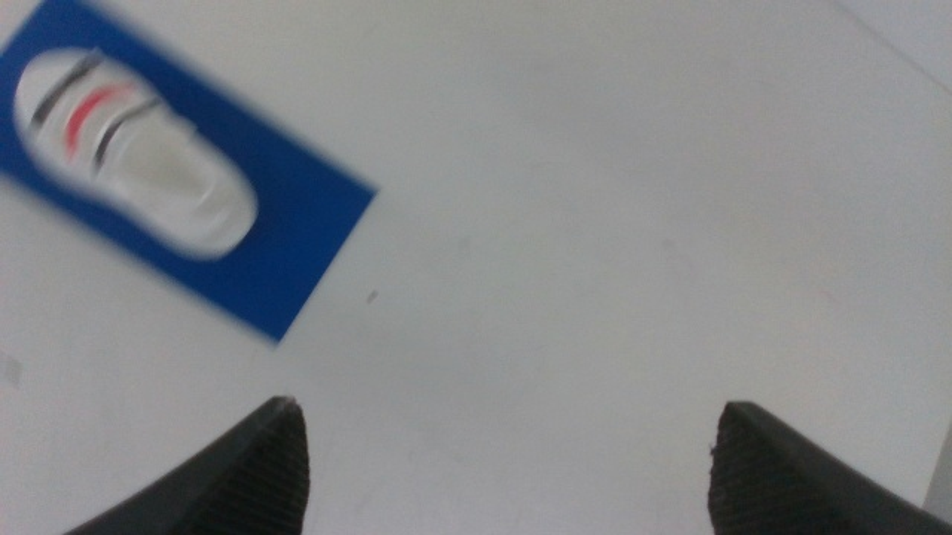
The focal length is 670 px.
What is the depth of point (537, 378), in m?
0.386
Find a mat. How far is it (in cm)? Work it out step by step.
Location: (290, 223)
Edge pixels: (112, 240), (210, 88)
Size in the image = √((210 - 112)² + (240 - 88)²) = 181 px
Actual size ≈ 9.8 cm
Distance from the camera = focal length × actual size / size in the image = 670 × 9.8 / 181 = 36.3 cm
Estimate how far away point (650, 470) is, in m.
0.391
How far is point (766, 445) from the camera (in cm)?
10.0
